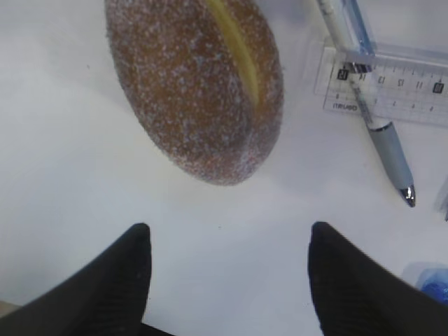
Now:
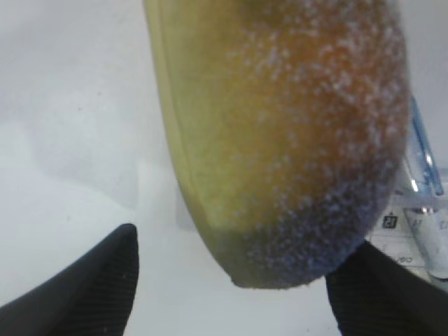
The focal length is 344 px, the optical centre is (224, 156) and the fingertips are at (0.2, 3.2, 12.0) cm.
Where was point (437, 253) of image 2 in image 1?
[375, 103]
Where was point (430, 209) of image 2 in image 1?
[371, 67]
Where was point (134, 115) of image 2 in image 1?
out of view
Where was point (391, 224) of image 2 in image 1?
[343, 76]
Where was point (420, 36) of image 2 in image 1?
out of view
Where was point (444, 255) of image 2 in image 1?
[379, 107]
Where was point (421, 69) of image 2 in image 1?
out of view
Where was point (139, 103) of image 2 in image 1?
out of view
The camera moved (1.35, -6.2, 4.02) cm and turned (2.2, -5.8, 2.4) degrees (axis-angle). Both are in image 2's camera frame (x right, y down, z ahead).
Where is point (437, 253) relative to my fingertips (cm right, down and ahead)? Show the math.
In image 1: (375, 103)
Lens distortion: small
Without the rotation = (375, 103) rotated by (-2.2, 5.8, -2.4) degrees = (415, 107)
Disparity in y = 107 - 253 = -146 px
Pixels from centre = 107 - 156 = -49 px
Depth = (focal length · move down - pixels from centre · move ahead) / disparity = (344 · (-6.2) - (-49) · 4.02) / (-146) = (-2132.8 - (-196.98)) / (-146) = -1935.82 / (-146) = 13.3 cm
Right of the camera = (x - centre x) · depth / focal length = (437 - 224) · 13.3 / 344 = 8.2 cm
Down from the camera = (y - centre y) · depth / focal length = (253 - 156) · 13.3 / 344 = 3.8 cm
From the fingertips = (right, down, depth) - fingertips = (8.2, 3.8, 13.3) - (0.2, 3.2, 12.0) = (8.0, 0.6, 1.3) cm
If I closed now, would that point be between the fingertips? no
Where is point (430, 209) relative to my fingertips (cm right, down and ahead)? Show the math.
In image 1: (371, 67)
Lens distortion: small
Without the rotation = (371, 67) rotated by (-2.2, 5.8, -2.4) degrees = (409, 70)
Disparity in y = 70 - 209 = -139 px
Pixels from centre = 70 - 156 = -86 px
Depth = (focal length · move down - pixels from centre · move ahead) / disparity = (344 · (-6.2) - (-86) · 4.02) / (-139) = (-2132.8 - (-345.72)) / (-139) = -1787.08 / (-139) = 12.9 cm
Right of the camera = (x - centre x) · depth / focal length = (430 - 224) · 12.9 / 344 = 7.7 cm
Down from the camera = (y - centre y) · depth / focal length = (209 - 156) · 12.9 / 344 = 2.0 cm
From the fingertips = (right, down, depth) - fingertips = (7.7, 2.0, 12.9) - (0.2, 3.2, 12.0) = (7.5, -1.2, 0.9) cm
If I closed now, would that point be between the fingertips? no
